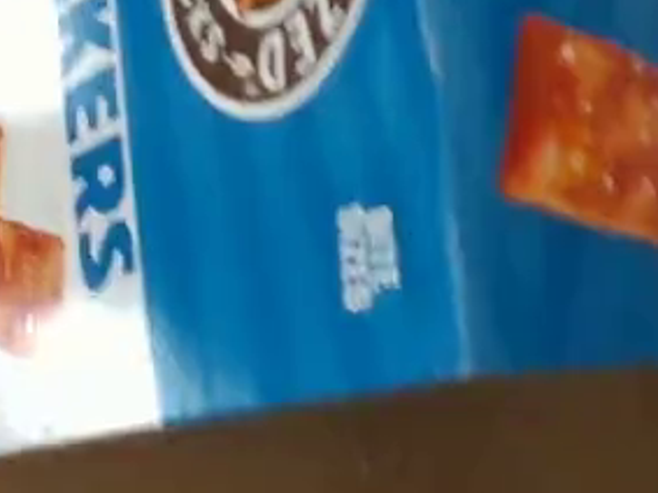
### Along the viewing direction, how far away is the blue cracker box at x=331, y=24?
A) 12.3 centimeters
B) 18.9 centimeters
B

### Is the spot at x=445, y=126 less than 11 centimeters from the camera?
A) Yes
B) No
B

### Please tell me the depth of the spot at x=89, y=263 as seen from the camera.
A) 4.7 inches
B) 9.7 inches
B

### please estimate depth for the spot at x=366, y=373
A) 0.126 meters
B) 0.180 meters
B

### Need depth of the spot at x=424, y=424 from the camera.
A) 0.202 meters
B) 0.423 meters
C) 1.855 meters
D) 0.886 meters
B

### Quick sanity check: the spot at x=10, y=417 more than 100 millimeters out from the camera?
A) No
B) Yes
B

